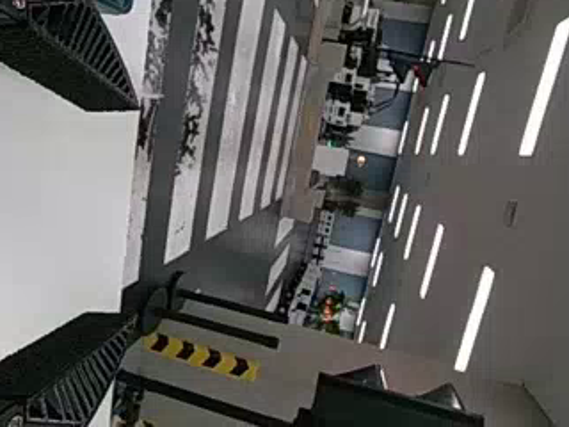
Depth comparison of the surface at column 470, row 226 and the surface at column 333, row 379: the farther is the surface at column 470, row 226.
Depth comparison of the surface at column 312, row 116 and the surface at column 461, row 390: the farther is the surface at column 312, row 116.
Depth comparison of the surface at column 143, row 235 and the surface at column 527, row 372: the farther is the surface at column 527, row 372.
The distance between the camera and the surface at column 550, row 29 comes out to 3.9 m.
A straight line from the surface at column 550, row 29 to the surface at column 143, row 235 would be 4.4 m long.
